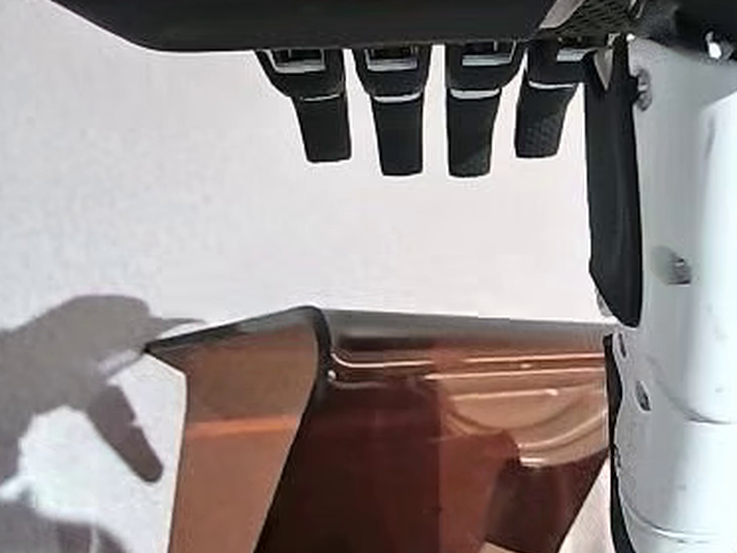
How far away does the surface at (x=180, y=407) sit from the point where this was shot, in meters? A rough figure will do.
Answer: 0.60
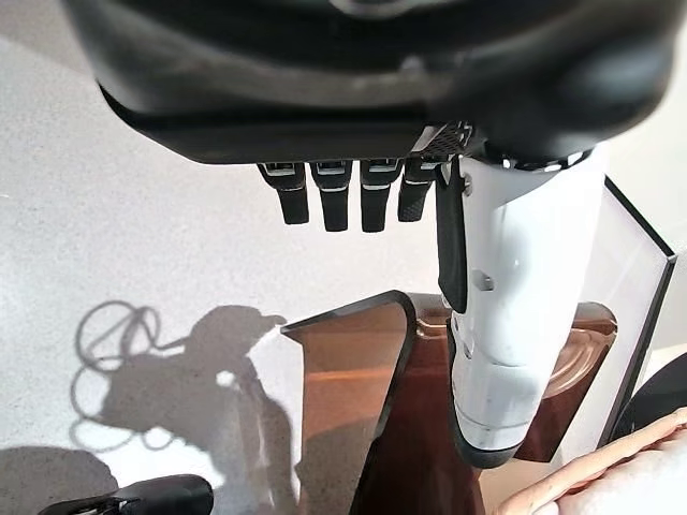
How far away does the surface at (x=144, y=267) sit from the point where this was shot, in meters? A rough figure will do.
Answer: 0.50
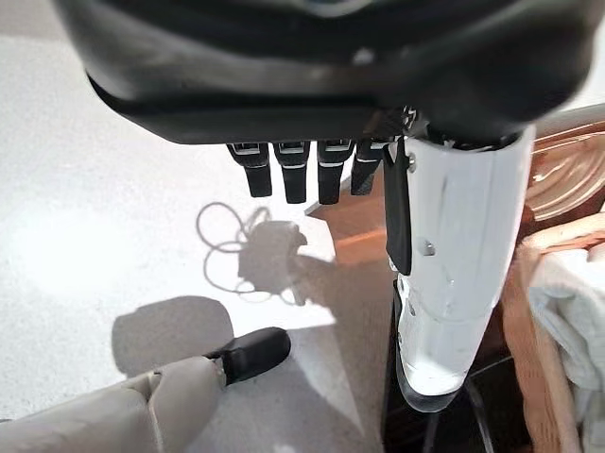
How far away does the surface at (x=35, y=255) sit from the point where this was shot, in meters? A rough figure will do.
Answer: 0.48
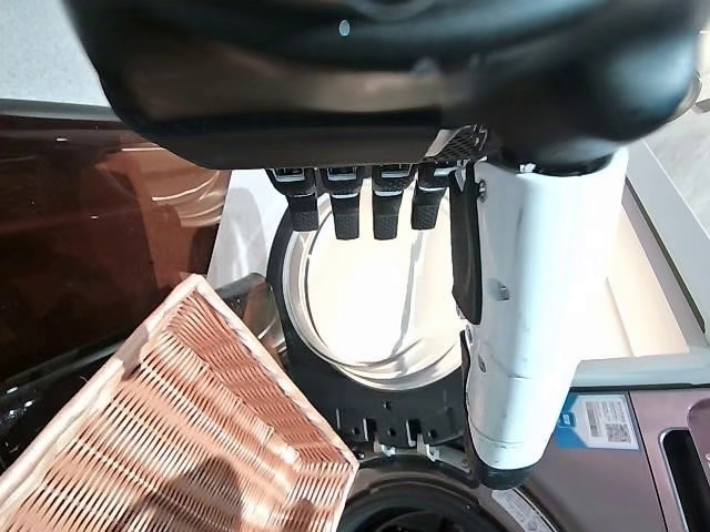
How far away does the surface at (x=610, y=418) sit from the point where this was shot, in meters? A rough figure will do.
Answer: 0.35
